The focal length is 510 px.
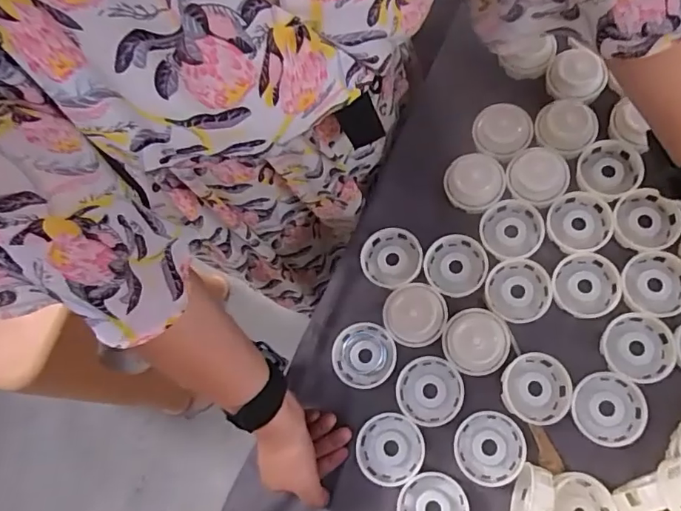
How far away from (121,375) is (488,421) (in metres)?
0.76

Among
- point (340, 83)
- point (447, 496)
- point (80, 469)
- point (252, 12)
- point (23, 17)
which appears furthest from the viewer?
point (80, 469)

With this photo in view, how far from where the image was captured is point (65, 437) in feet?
3.66

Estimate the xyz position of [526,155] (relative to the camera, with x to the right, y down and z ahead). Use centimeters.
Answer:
(18.5, -9.9, 48.8)

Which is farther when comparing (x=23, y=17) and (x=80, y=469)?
(x=80, y=469)

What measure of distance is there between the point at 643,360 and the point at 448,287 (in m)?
0.19

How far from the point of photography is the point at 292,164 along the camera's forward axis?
0.45m

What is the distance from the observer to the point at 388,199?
53.9 centimetres

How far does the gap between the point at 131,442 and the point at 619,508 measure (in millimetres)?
1021

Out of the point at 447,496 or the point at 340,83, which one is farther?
the point at 447,496

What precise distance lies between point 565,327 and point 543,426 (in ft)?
0.31

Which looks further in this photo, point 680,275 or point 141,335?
point 680,275

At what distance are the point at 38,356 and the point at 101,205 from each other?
0.59 metres

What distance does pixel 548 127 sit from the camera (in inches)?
19.67

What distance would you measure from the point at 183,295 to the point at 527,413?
11.99 inches

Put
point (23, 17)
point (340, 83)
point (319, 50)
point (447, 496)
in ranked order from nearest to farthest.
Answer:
point (23, 17)
point (319, 50)
point (340, 83)
point (447, 496)

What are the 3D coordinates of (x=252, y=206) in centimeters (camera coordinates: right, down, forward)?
(-8.6, -4.8, 51.6)

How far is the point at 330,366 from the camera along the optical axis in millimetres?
501

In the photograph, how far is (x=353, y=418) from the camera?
18.65 inches

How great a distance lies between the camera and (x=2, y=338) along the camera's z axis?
79.3 cm

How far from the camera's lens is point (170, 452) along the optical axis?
1134 mm

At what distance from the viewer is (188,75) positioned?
0.828 ft

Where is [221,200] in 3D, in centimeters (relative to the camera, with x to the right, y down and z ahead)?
(-11.1, -5.2, 49.3)
